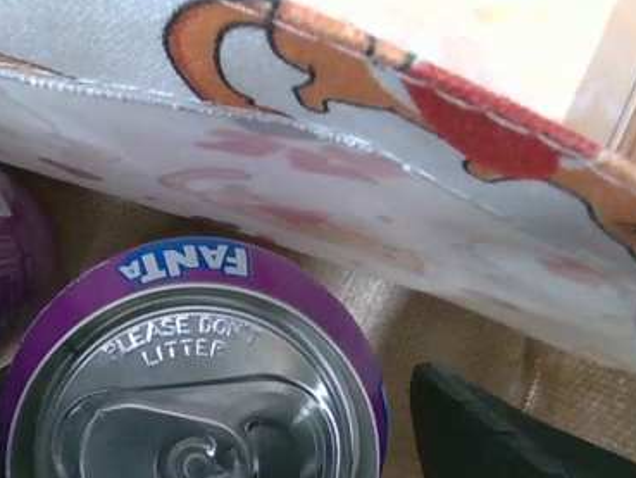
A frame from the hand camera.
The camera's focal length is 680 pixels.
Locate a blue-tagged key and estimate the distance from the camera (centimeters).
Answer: I can't find the blue-tagged key in this picture.
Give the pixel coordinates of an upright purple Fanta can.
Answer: (x=195, y=461)
